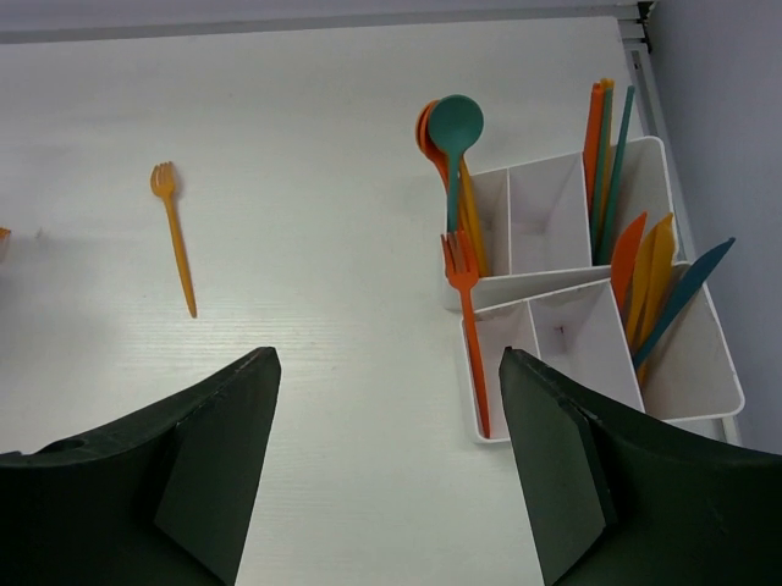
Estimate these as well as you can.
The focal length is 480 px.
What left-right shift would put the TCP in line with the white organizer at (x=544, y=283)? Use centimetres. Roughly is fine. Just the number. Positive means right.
11
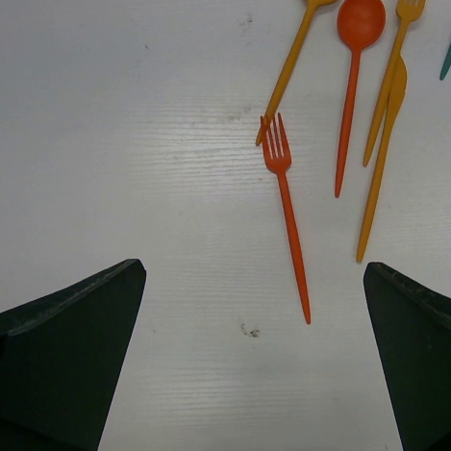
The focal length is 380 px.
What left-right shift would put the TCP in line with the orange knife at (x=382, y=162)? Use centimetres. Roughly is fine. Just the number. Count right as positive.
10
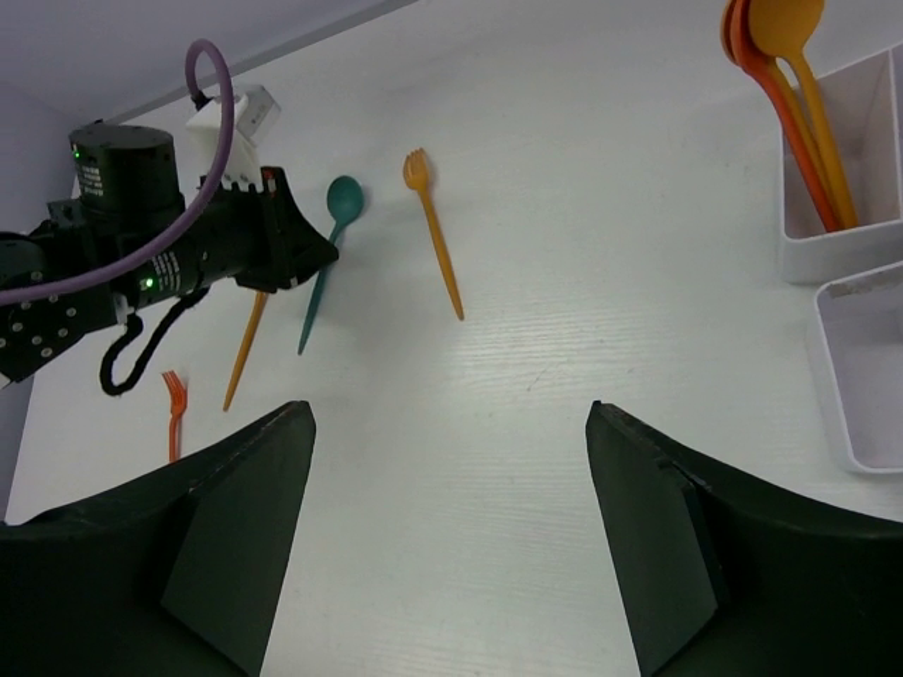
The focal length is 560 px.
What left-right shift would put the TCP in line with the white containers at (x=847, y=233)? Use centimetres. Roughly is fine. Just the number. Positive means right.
19
